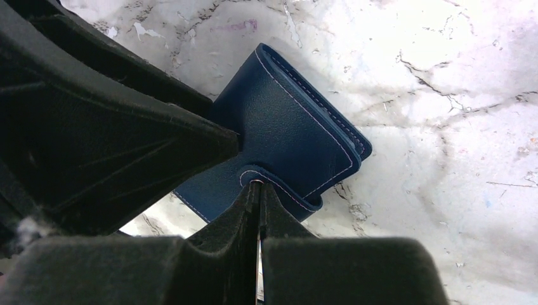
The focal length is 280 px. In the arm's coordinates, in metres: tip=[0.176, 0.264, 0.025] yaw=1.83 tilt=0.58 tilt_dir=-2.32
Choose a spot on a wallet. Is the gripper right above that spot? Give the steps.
Wallet: pixel (305, 149)
Going straight down, the gripper lands at: (273, 173)
Offset right in the image ≈ 0.023 m
Offset up in the image ≈ 0.026 m
Image right, in the arm's axes = (cos(yaw), sin(yaw)) = (cos(1.83), sin(1.83)) = (-0.256, 0.967)
Image up, in the arm's axes = (-sin(yaw), cos(yaw)) = (-0.967, -0.256)
Move = offset right * image right + offset up * image up = 0.023 * (-0.256, 0.967) + 0.026 * (-0.967, -0.256) = (-0.031, 0.016) m
Goal = tip + move = (0.176, 0.264) + (-0.031, 0.016) = (0.145, 0.280) m
Distance to move = sqrt((-0.031)^2 + 0.016^2) = 0.035 m
Lined up (within 0.02 m)? 0.035 >= 0.02, so no
